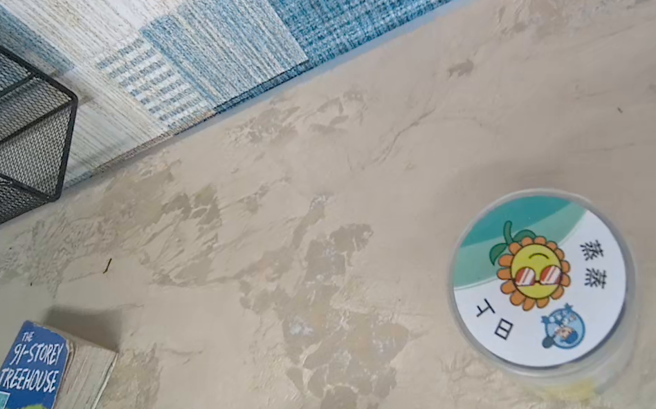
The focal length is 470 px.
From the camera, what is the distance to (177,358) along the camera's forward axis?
0.414m

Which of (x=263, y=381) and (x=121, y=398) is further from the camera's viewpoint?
(x=121, y=398)

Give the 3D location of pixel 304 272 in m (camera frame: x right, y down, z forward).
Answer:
(-0.017, 0.051, 0.382)

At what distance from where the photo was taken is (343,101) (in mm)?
445

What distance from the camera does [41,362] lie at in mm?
459

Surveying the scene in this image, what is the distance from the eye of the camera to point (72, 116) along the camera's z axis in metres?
0.522

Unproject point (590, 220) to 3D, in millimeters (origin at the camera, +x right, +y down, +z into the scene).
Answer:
(119, 7, 198)

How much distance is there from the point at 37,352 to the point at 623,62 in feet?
1.809

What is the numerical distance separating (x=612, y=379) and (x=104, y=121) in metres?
0.571

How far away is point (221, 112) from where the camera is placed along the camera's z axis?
560 millimetres

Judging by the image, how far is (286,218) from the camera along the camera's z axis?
0.418 meters

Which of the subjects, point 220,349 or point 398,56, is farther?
point 398,56

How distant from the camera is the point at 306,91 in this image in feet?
1.567

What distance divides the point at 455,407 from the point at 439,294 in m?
0.068

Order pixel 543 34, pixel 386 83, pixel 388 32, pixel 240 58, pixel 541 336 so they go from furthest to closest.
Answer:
pixel 240 58 → pixel 388 32 → pixel 386 83 → pixel 543 34 → pixel 541 336

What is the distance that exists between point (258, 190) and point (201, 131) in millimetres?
131

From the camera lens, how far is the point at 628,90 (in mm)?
302

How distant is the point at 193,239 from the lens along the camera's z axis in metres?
0.471

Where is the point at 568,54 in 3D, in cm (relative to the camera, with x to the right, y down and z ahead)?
(18.5, -10.8, 33.9)

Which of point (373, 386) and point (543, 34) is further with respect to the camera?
point (543, 34)

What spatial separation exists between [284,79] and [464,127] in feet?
0.805

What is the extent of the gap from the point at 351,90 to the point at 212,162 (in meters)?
0.166

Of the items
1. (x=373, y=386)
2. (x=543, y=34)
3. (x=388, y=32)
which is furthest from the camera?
(x=388, y=32)
